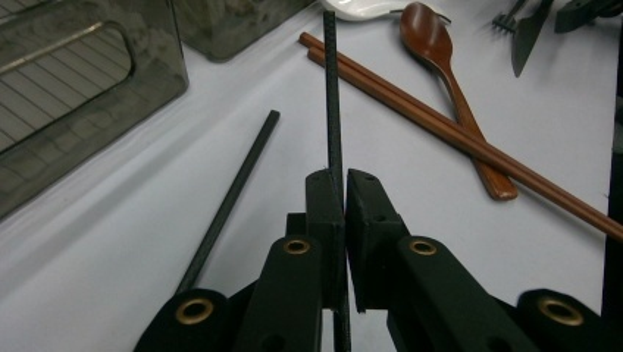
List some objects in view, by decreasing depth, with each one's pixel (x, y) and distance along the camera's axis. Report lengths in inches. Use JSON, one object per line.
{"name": "metal fork", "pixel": [507, 22], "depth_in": 12.0}
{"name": "metal knife", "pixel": [526, 34], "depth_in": 11.8}
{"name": "brown wooden spoon", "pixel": [422, 31], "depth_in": 10.1}
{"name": "brown wooden chopstick", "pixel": [362, 78], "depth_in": 8.8}

